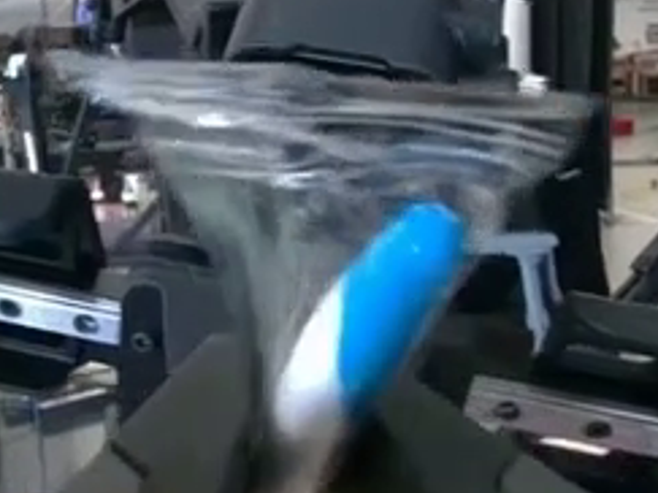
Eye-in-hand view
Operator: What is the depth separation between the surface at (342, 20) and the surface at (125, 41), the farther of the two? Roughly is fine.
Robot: Roughly 14 inches.
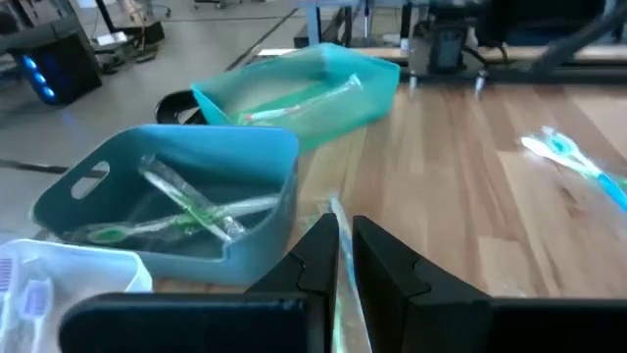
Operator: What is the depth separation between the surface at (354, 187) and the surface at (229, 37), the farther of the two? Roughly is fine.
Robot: Roughly 148 inches.
